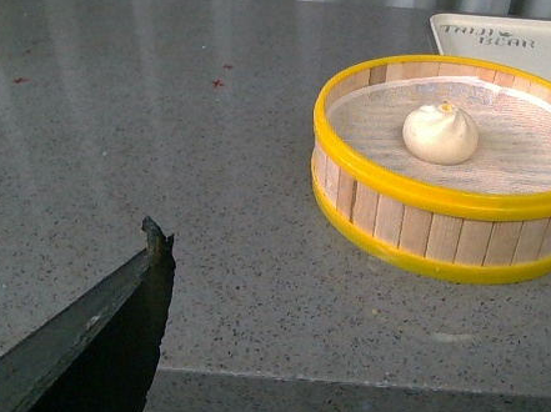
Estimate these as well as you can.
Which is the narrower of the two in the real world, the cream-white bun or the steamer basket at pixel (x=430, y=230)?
The cream-white bun
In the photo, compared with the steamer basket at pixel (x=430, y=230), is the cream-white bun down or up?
Up
